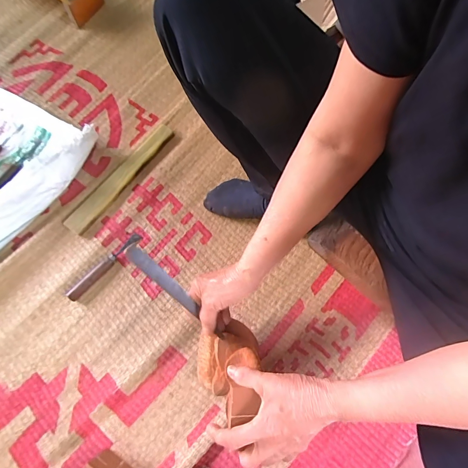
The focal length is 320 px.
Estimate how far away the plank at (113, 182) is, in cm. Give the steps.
Endpoints: (169, 128), (70, 231)
True span ~ 29.2 cm
Apparent span = sqrt((169 - 70)**2 + (231 - 128)**2) = 143 px
Depth = focal length * true span / apparent span = 320 * 29.2 / 143 = 65.3 cm
